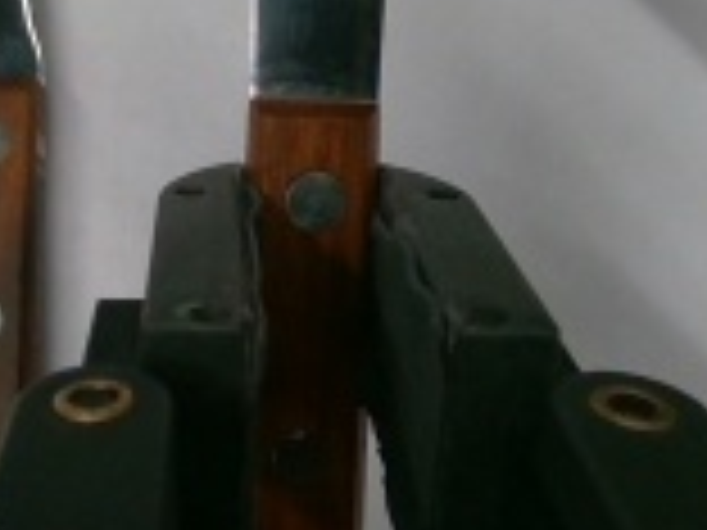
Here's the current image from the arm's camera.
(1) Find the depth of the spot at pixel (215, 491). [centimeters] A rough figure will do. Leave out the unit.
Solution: 7
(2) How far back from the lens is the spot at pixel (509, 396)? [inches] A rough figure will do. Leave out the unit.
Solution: 3
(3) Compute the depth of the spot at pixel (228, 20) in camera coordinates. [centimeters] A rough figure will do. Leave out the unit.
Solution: 15
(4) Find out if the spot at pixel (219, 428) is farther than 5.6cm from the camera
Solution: Yes.
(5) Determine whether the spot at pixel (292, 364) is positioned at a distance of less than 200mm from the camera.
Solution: Yes.
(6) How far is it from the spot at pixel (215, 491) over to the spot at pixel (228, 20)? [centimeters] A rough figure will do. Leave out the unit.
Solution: 10
